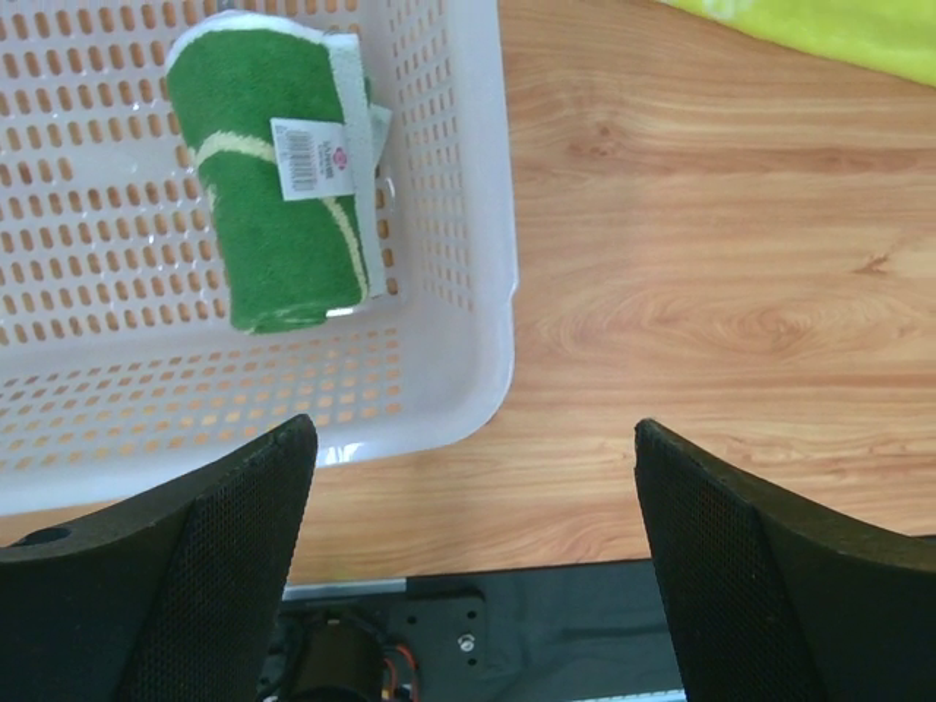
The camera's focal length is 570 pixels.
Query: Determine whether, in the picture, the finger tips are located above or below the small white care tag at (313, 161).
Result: below
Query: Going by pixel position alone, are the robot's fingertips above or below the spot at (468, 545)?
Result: above
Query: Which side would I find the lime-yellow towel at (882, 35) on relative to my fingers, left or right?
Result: right
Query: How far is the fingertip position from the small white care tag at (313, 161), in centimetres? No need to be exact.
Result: 14
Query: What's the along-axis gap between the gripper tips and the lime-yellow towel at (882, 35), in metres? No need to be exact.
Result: 0.25
